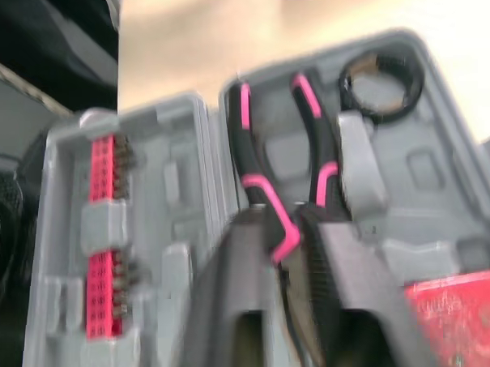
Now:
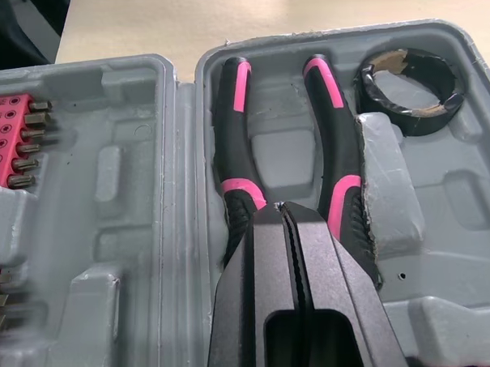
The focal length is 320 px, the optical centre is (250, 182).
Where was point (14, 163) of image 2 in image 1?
[114, 183]
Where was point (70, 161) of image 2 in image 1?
[146, 177]
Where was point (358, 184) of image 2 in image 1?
[336, 171]
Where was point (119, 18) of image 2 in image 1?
[159, 59]
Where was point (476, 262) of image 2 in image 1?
[426, 215]
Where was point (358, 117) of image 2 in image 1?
[338, 118]
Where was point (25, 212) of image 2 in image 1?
[127, 214]
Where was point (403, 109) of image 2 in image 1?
[371, 108]
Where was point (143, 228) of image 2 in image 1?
[199, 215]
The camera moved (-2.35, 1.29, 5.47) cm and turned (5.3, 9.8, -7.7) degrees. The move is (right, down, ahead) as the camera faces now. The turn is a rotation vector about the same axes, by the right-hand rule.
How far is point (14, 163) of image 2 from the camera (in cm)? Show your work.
In image 1: (114, 183)
Lens distortion: small
Without the rotation = (114, 183) rotated by (-5.3, -9.8, 7.7) degrees = (43, 190)
Disparity in x = 43 - 14 = 29 px
Pixels from centre = 43 - 250 = -207 px
Depth = (focal length · move right - pixels from centre · move ahead) / disparity = (320 · (-2.35) - (-207) · 5.47) / 29 = (-752 - (-1132.29)) / 29 = 380.29 / 29 = 13.1 cm
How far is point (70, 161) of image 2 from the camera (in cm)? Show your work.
In image 1: (146, 177)
Lens distortion: small
Without the rotation = (146, 177) rotated by (-5.3, -9.8, 7.7) degrees = (81, 189)
Disparity in y = 189 - 161 = 28 px
Pixels from centre = 189 - 182 = 7 px
Depth = (focal length · move down - pixels from centre · move ahead) / disparity = (320 · 1.29 - 7 · 5.47) / 28 = (412.8 - 38.29) / 28 = 374.51 / 28 = 13.4 cm
